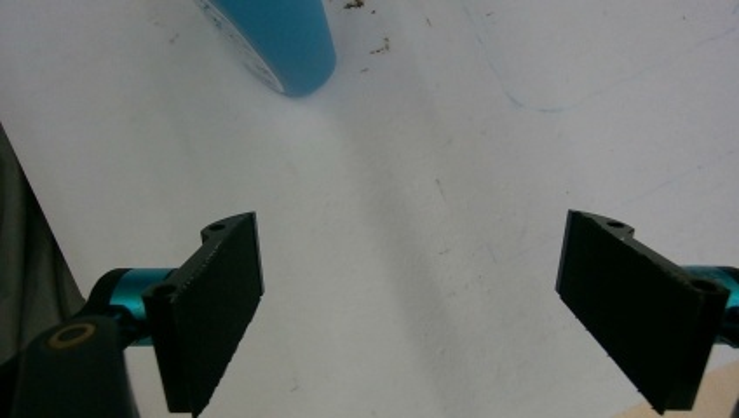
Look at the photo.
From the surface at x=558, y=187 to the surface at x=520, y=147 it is 0.04 m.
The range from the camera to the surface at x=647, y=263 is 0.07 m.
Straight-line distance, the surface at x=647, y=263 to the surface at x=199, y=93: 0.25 m.
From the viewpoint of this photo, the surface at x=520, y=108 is 0.24 m away.
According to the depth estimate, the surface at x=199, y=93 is 0.24 m from the camera.
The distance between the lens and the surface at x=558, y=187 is 0.24 m.
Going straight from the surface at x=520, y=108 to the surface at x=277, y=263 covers 0.18 m.
